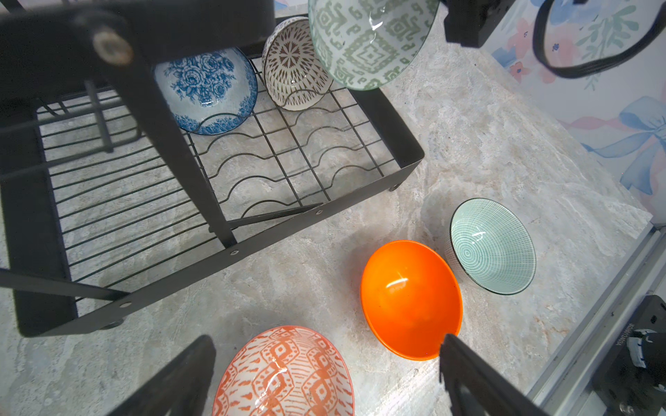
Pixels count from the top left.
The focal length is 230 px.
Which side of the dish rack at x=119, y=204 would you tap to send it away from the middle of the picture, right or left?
Right
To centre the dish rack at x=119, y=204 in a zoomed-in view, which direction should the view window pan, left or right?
Left
